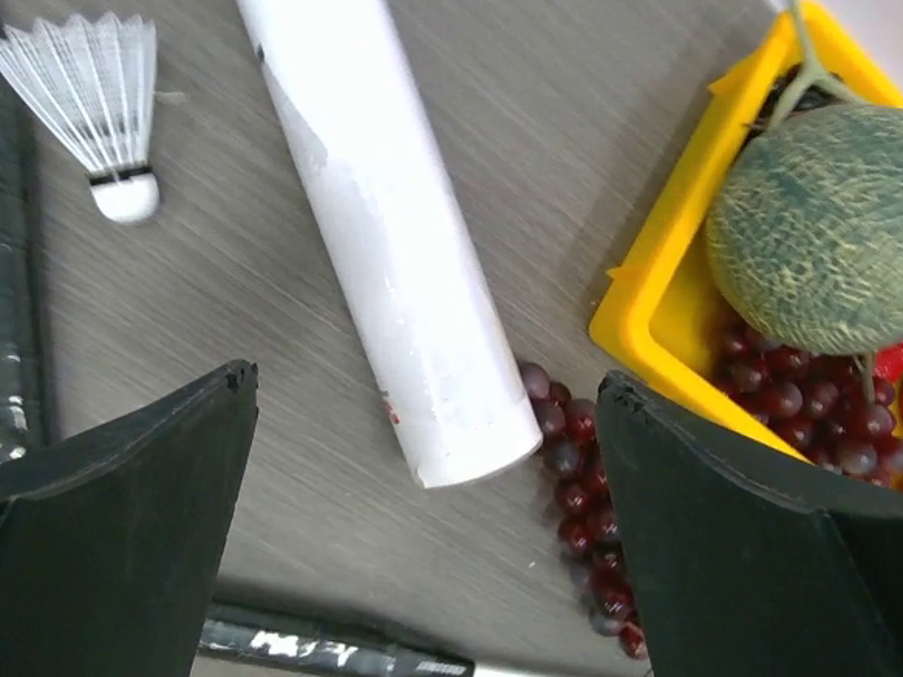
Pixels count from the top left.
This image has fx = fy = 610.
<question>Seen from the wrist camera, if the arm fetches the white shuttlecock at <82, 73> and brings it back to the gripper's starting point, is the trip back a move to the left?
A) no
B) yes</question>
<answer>A</answer>
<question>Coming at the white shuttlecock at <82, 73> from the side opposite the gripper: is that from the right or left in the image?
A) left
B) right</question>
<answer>A</answer>
